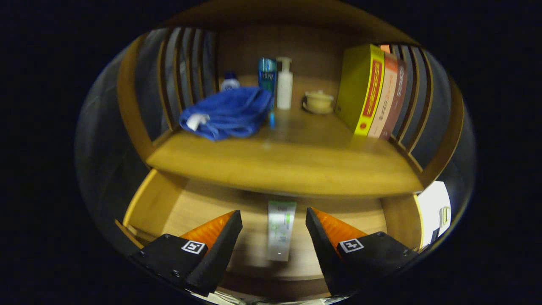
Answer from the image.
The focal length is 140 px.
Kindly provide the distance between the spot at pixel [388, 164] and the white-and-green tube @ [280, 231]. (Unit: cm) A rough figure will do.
roughly 26 cm
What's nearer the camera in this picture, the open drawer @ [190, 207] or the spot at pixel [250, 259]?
the spot at pixel [250, 259]
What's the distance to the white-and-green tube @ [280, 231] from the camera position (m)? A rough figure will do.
roughly 0.21 m
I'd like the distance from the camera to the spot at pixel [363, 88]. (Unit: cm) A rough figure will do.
roughly 24 cm
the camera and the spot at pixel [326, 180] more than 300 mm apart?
no
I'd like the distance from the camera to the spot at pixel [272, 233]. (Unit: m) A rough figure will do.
roughly 0.20 m
